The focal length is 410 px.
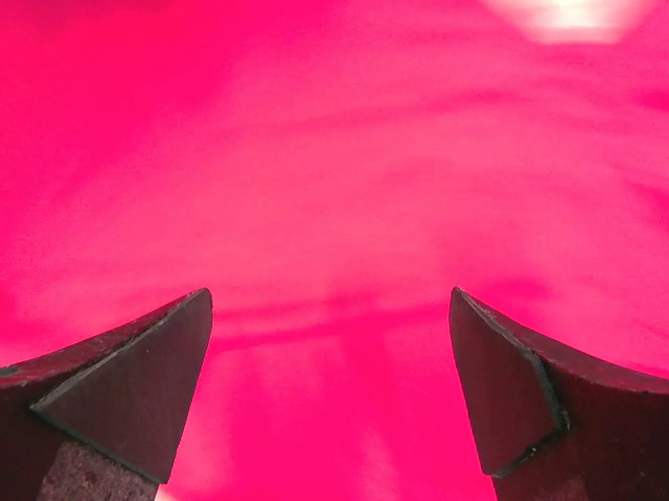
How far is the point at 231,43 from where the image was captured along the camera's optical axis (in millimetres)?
299

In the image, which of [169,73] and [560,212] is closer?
[169,73]

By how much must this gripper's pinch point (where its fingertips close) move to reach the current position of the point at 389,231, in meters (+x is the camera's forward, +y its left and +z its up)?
(0.164, -0.041, 0.032)

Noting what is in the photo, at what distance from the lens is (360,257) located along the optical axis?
31.1cm

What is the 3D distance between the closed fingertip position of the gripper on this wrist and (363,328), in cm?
17.2

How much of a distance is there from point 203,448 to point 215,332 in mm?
90

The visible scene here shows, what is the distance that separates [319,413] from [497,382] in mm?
241

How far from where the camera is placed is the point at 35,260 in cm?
29.7

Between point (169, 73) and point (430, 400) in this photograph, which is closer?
point (169, 73)

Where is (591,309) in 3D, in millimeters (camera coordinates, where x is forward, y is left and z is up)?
(327, -199, -49)

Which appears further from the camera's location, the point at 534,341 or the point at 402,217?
the point at 402,217

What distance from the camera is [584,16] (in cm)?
31.7

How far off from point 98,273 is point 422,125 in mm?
266

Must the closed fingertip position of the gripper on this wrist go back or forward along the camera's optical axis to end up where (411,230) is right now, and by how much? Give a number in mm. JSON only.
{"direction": "forward", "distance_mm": 165}

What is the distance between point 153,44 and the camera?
0.296 metres

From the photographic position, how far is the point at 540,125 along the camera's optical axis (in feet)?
1.043

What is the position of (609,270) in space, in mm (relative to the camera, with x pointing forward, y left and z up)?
(327, -214, -18)

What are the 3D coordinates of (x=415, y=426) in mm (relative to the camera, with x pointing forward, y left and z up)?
(322, -57, -140)

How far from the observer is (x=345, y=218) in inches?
12.26

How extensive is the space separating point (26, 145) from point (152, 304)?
0.476 feet

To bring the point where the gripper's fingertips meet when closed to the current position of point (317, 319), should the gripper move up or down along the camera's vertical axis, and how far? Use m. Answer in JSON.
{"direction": "down", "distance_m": 0.036}

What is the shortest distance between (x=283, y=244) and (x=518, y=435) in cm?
23.9

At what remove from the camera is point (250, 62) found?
0.300m

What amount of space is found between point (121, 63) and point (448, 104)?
0.798 ft

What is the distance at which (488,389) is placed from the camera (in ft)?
0.353
